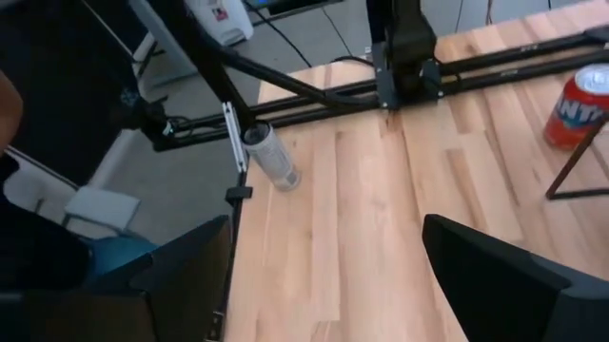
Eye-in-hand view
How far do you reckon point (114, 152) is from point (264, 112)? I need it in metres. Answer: around 1.961 m
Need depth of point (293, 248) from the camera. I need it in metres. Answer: around 0.546 m
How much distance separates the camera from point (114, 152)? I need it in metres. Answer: around 2.231 m
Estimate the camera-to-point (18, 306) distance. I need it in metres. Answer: around 0.035 m
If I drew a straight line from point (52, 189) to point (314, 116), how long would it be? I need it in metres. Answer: around 2.016 m
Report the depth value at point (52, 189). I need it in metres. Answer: around 1.907 m
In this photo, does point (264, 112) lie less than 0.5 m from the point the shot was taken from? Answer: nope
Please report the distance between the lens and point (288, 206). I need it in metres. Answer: around 0.595 m
